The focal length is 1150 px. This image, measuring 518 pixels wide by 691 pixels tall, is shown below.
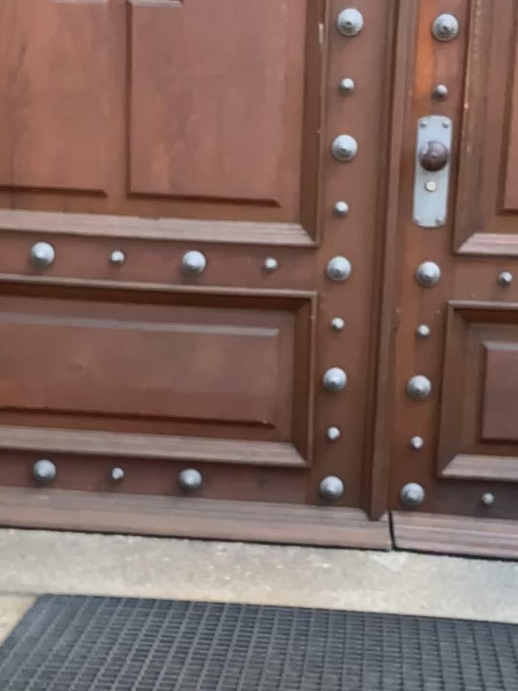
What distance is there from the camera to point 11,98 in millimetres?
3034

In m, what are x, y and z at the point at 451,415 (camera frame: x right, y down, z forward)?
(0.51, 0.19, 3.04)

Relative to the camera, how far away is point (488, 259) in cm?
297

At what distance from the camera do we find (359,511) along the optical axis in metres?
3.09

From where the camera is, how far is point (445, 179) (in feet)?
9.69

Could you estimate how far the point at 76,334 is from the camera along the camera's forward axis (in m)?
3.12

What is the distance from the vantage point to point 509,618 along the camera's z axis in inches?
102

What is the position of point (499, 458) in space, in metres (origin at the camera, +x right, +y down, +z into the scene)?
(0.64, 0.30, 3.04)

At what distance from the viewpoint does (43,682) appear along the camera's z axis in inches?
87.1

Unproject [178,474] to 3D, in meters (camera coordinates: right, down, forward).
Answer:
(-0.22, 0.36, 3.19)

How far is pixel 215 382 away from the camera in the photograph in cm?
311

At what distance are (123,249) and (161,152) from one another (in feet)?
0.89

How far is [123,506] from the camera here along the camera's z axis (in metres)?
3.12
